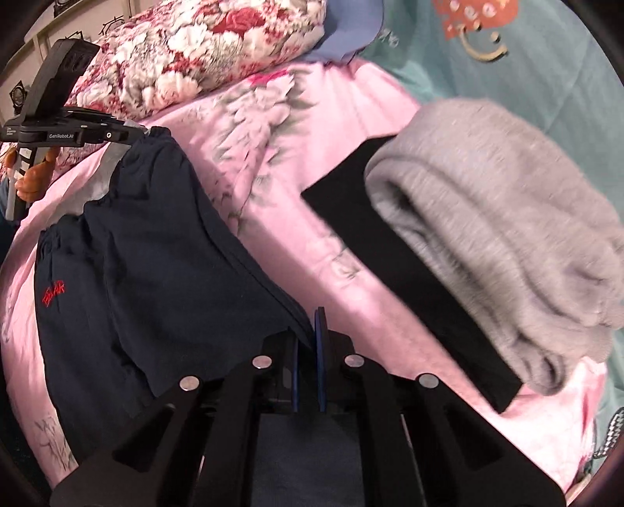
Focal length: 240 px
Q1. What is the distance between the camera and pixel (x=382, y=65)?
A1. 31 centimeters

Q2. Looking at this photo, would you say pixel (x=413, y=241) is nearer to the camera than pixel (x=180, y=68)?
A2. yes

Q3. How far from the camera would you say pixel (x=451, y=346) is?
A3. 15 centimeters

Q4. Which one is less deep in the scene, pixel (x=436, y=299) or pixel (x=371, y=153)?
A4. pixel (x=436, y=299)

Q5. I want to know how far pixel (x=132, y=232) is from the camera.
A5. 16 centimeters

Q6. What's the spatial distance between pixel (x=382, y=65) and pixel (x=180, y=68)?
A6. 33 centimeters

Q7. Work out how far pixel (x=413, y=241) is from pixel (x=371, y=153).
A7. 8 centimeters

